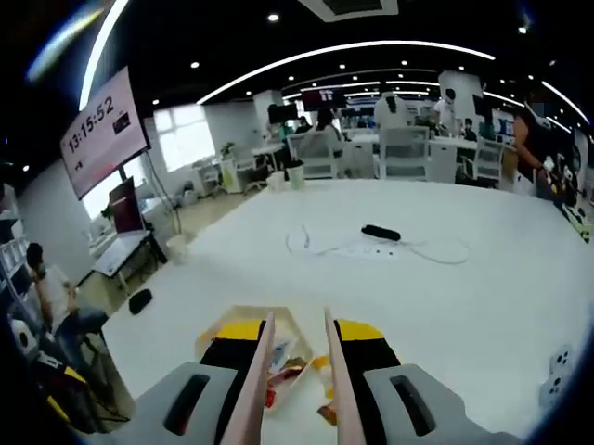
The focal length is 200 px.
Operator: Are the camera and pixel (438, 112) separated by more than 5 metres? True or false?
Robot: false
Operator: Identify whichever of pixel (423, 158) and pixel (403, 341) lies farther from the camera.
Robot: pixel (423, 158)
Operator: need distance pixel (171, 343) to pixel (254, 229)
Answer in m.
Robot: 0.480 metres
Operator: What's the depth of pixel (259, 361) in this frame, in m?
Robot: 0.062 metres
